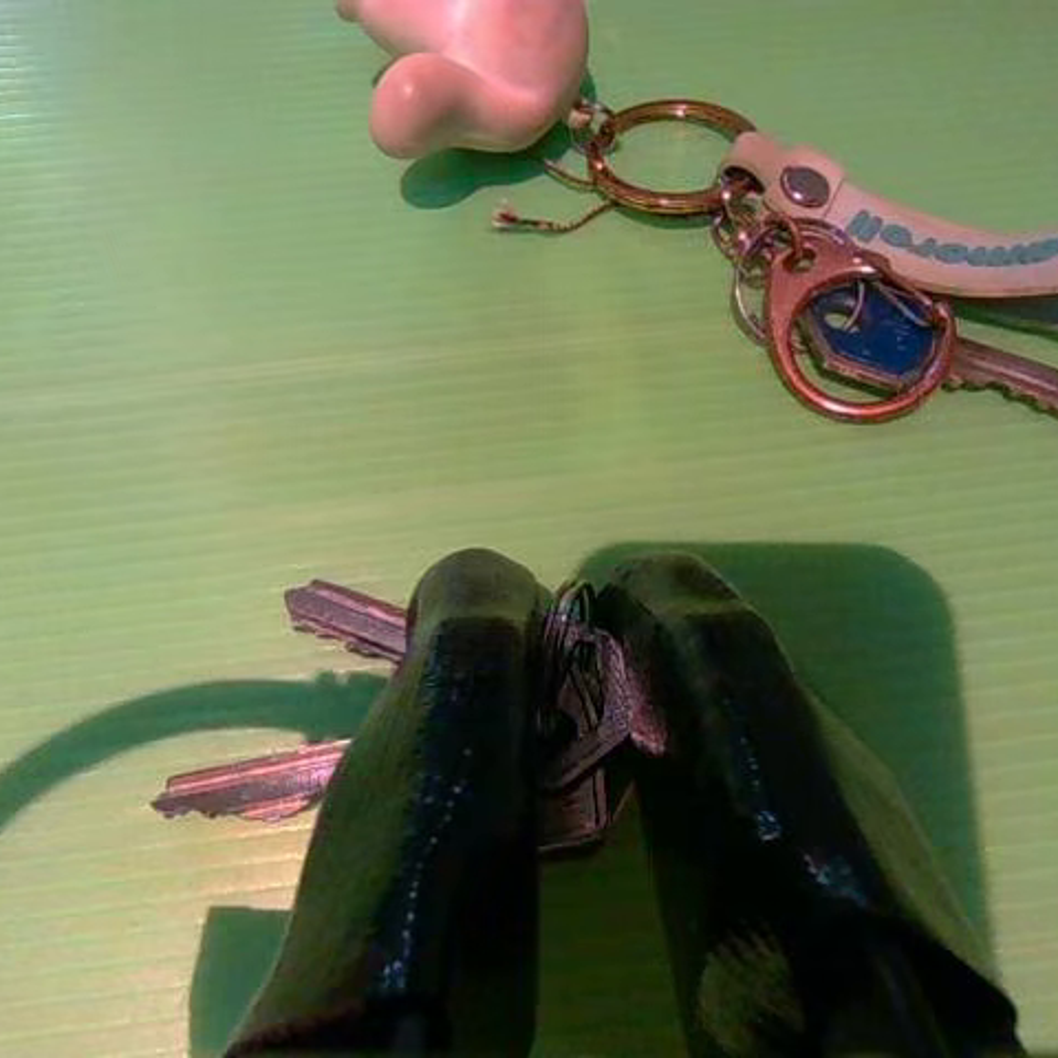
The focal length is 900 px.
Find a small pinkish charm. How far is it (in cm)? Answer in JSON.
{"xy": [477, 67], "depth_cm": 12.0}
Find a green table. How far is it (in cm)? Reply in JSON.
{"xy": [71, 331], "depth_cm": 12.9}
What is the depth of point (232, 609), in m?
0.11
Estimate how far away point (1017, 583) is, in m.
0.11
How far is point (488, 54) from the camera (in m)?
0.12
